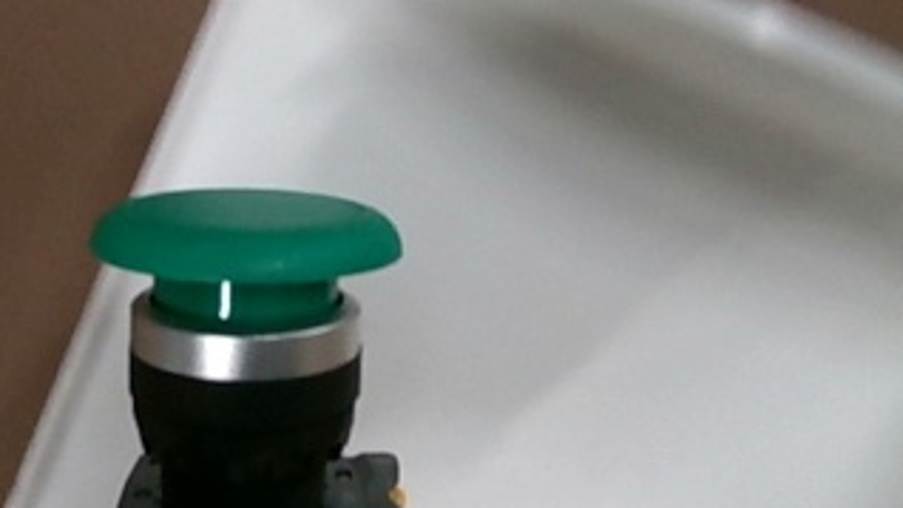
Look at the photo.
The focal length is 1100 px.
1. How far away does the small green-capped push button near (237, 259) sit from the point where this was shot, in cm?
Close to 12.8 cm.
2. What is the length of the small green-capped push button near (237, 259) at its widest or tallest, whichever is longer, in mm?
Best guess, 35 mm.
